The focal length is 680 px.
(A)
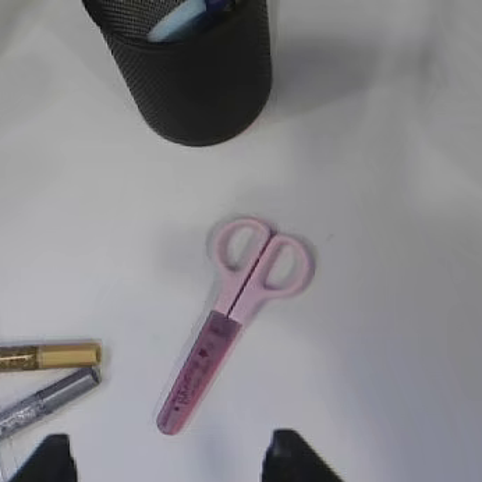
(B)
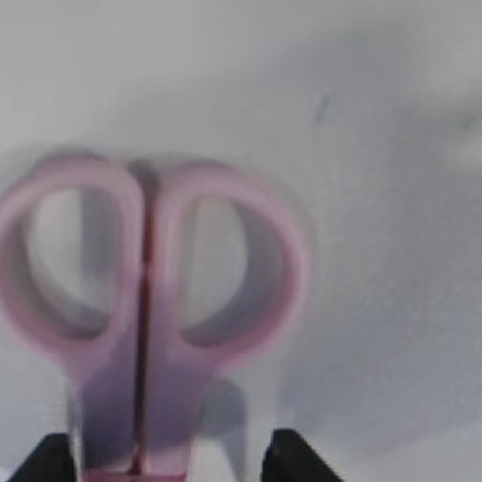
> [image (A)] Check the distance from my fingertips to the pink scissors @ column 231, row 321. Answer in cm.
24.0
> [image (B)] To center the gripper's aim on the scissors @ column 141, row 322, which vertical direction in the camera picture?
up
